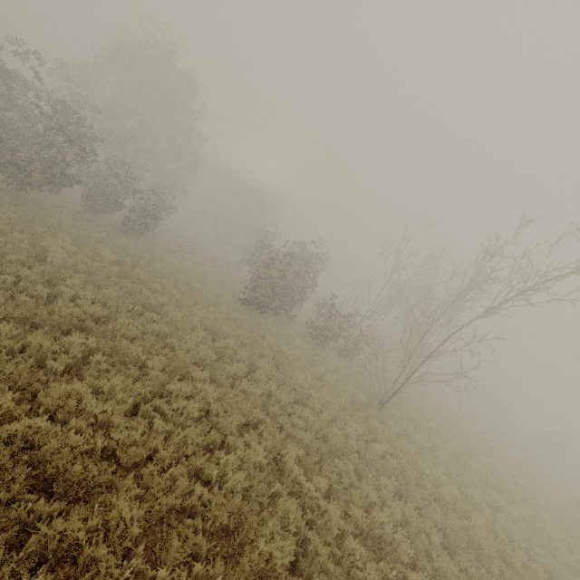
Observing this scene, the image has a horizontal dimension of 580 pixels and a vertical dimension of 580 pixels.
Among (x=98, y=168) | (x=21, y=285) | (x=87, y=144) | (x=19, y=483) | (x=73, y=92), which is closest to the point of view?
(x=19, y=483)

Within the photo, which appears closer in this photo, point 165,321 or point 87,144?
point 165,321

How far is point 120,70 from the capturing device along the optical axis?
1136 inches

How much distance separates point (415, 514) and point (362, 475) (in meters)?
1.63

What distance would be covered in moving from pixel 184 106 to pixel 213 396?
31620mm

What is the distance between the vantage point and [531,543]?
999 centimetres

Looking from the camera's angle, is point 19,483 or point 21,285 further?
point 21,285

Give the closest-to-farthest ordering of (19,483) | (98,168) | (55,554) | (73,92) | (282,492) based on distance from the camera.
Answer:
1. (55,554)
2. (19,483)
3. (282,492)
4. (73,92)
5. (98,168)

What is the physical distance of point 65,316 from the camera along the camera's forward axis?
24.9ft

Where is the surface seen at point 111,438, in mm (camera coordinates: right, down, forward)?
(-3363, 2798, 5477)

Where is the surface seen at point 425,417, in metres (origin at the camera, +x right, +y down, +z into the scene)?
(8.30, 7.80, 17.77)

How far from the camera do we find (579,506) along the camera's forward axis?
58.3ft

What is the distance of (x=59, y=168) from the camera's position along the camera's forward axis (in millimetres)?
15734

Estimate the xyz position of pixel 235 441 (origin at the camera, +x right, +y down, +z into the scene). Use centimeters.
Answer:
(-133, 369, 705)

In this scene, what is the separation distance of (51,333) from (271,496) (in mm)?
6758

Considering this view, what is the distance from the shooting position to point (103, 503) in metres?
4.58

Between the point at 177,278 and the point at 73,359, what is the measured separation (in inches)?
413

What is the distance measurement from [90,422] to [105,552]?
2.66m

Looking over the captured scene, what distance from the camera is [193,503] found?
5.15 m

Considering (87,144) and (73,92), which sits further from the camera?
(73,92)

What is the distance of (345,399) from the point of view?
46.3 feet
